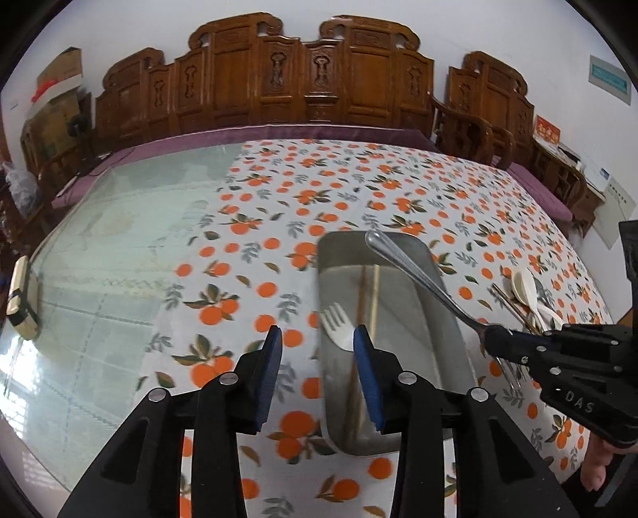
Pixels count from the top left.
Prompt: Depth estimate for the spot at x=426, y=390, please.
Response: It's about 0.068 m away.

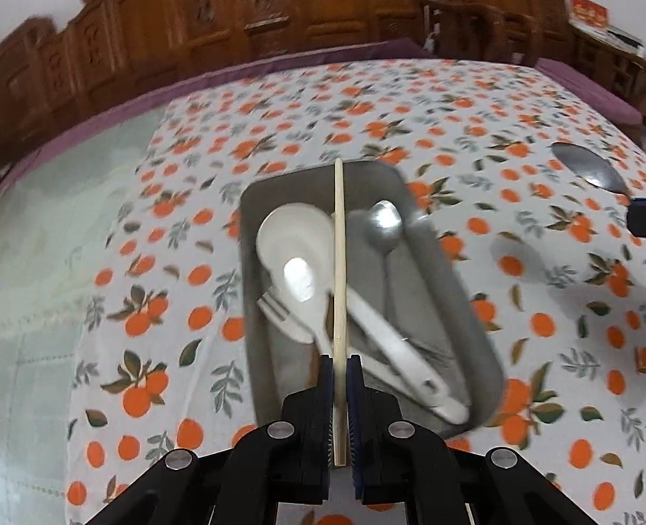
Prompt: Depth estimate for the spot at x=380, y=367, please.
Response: It's about 0.188 m away.

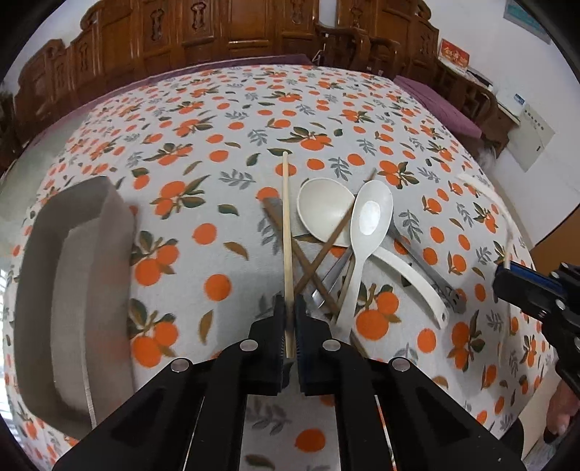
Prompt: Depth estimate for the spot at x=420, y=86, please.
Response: It's about 0.833 m away.

